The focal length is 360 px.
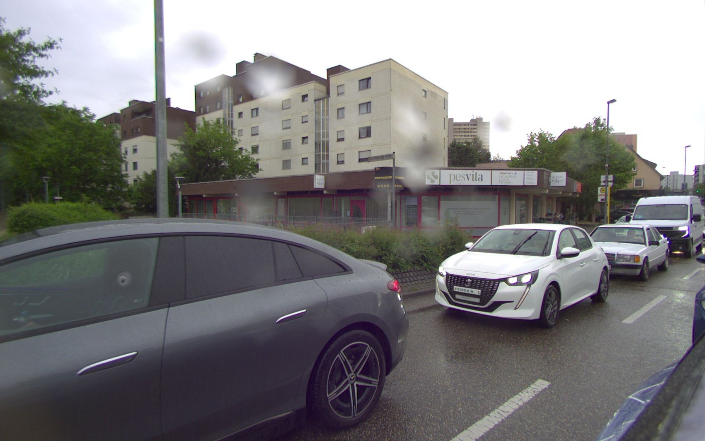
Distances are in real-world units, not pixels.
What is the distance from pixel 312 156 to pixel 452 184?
1180 inches

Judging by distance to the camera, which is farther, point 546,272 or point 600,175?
point 600,175

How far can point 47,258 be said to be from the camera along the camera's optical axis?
5.94 ft

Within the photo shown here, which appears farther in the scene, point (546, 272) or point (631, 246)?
point (631, 246)

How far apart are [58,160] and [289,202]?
23.1 meters

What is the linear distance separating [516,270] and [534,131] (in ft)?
152

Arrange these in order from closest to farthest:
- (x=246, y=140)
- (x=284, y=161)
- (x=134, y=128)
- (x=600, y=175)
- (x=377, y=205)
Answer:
1. (x=377, y=205)
2. (x=600, y=175)
3. (x=284, y=161)
4. (x=246, y=140)
5. (x=134, y=128)

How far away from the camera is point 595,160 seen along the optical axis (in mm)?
40040

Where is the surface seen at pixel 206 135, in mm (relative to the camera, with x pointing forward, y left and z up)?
(39615, 15301, 8491)

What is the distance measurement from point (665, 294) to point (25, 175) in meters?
52.1

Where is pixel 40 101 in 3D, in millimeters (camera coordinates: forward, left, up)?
(6667, 5618, 2009)

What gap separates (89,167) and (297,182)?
2579 centimetres

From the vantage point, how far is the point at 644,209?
16470mm

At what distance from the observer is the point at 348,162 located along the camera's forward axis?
4419 centimetres

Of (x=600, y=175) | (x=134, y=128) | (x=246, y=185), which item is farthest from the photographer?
(x=134, y=128)

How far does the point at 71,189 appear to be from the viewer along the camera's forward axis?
1472 inches

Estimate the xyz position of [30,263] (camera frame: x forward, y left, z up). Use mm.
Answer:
(1729, 1506, -215)

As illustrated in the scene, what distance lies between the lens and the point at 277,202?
29.7 meters

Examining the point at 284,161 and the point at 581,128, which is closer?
the point at 581,128

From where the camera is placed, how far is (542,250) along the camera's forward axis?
5.68 m

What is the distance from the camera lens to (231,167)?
4292 cm

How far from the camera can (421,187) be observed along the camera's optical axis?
21400 mm

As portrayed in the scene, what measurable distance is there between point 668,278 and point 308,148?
140 ft
